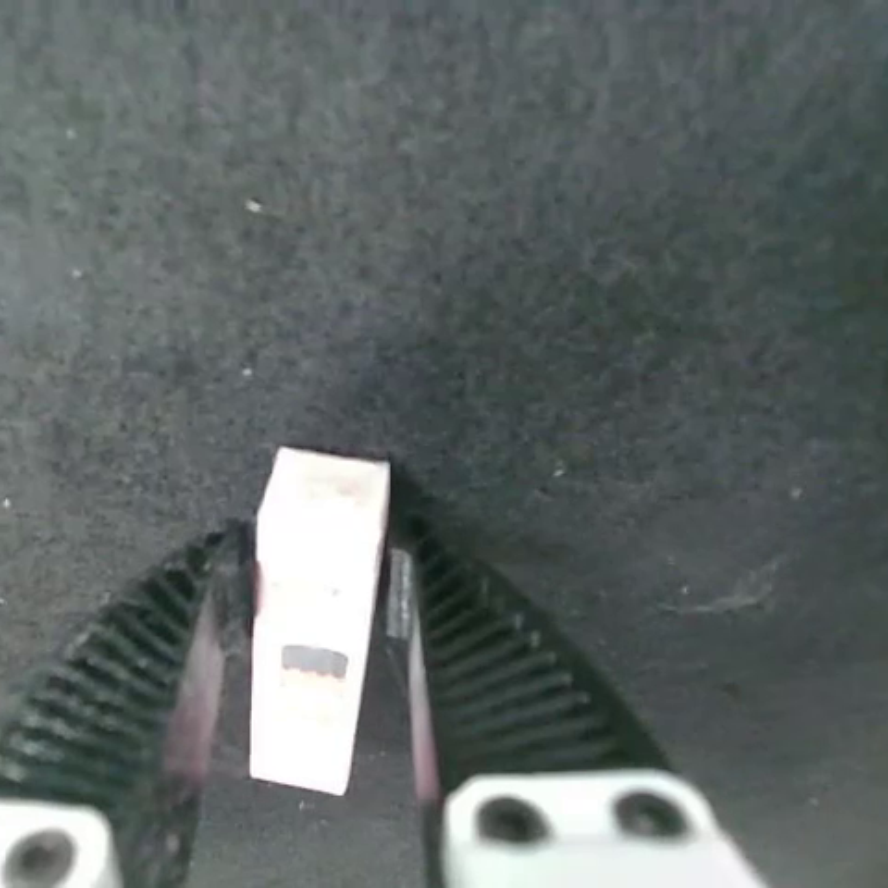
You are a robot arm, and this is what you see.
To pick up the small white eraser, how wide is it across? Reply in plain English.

Maybe 1.7 cm.

